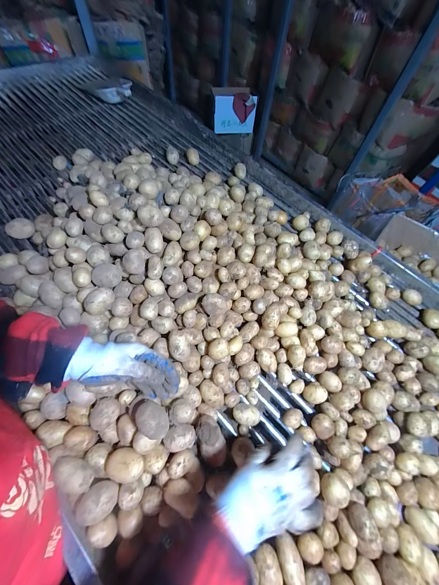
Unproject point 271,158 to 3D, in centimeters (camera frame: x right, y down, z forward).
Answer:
(50.4, -131.2, 215.4)

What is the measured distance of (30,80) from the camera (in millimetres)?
1019

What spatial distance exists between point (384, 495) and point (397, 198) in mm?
1135

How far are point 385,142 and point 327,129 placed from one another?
0.418 m

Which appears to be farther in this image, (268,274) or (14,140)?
(14,140)

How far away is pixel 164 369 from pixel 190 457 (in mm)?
181

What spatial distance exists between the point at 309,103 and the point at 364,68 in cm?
34.9

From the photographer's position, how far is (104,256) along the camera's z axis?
1.653 ft

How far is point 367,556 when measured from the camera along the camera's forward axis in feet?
1.244

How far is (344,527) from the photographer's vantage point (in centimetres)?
39.0

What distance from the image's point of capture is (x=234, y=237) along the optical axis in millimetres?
612

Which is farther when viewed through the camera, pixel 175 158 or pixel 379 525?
pixel 175 158

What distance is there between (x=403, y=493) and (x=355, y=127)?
73.99 inches

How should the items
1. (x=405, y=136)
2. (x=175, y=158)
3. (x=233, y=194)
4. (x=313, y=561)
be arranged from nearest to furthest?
(x=313, y=561) → (x=233, y=194) → (x=175, y=158) → (x=405, y=136)

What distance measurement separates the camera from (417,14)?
3.334 ft

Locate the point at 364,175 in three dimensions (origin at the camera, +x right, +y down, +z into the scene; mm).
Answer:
(718, -581, 1092)

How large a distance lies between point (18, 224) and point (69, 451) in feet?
1.910

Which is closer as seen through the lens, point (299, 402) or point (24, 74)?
point (299, 402)

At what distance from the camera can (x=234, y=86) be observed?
6.435 feet

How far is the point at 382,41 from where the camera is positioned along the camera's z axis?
1117 millimetres

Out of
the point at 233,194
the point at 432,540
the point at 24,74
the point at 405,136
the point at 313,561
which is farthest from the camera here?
the point at 405,136

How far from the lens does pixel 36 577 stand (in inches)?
11.55

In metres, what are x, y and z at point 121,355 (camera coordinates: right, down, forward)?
(-0.145, 0.094, 0.327)
